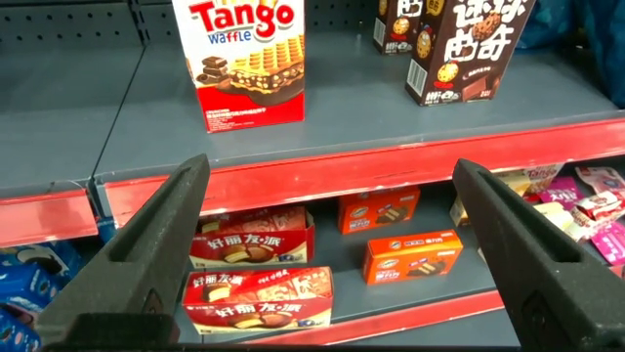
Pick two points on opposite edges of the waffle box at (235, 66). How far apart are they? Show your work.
Real size ≈ 10.6 cm
Edge pixels: (187, 66), (305, 66)
Size in the image = 305 - 187 = 118 px
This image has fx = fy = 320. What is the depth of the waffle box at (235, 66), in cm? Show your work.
Depth = focal length * real size / size in the image = 320 * 10.6 / 118 = 28.7 cm
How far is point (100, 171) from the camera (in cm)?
27.1
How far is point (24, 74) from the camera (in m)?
0.392
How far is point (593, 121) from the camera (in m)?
0.324
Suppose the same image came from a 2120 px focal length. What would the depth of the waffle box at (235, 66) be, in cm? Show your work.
Depth = focal length * real size / size in the image = 2120 * 10.6 / 118 = 190.4 cm
